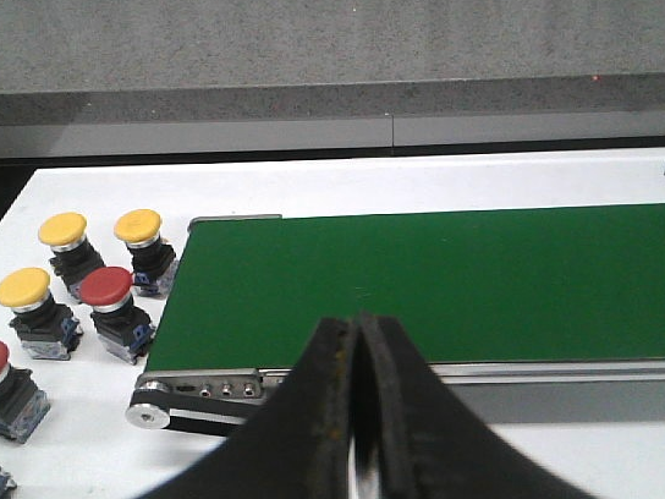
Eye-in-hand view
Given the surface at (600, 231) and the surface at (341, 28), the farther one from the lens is the surface at (341, 28).
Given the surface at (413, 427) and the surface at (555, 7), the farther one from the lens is the surface at (555, 7).
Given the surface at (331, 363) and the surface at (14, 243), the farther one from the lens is the surface at (14, 243).
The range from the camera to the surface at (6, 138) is 69.2 cm.
